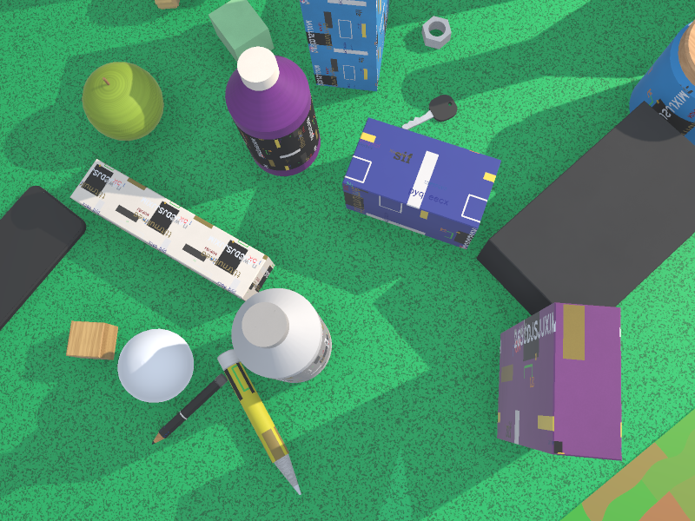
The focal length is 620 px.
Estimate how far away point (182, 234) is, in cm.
55.5
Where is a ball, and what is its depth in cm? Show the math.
Location: (155, 366)
Endpoints: (118, 366), (193, 366)
Span in pixels = 193 - 118 = 75 px
Actual span: about 6.0 cm
Distance = focal length * actual span / span in pixels = 620 * 6.0 / 75 = 49.6 cm
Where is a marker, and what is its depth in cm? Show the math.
Location: (258, 415)
Endpoints: (224, 352), (300, 494)
Span in pixels = sqrt((300 - 224)^2 + (494 - 352)^2) = 161 px
Actual span: about 13.8 cm
Distance = focal length * actual span / span in pixels = 620 * 13.8 / 161 = 53.1 cm
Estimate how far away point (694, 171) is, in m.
0.51
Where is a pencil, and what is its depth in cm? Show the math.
Location: (190, 408)
Endpoints: (152, 444), (224, 376)
Span in pixels = sqrt((224 - 152)^2 + (444 - 376)^2) = 99 px
Actual span: about 8.6 cm
Distance = focal length * actual span / span in pixels = 620 * 8.6 / 99 = 53.9 cm
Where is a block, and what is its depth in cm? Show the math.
Location: (240, 28)
Endpoints: (223, 43), (260, 18)
Span in pixels = sqrt((260 - 223)^2 + (43 - 18)^2) = 45 px
Actual span: about 4.2 cm
Distance = focal length * actual span / span in pixels = 620 * 4.2 / 45 = 57.9 cm
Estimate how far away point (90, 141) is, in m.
0.62
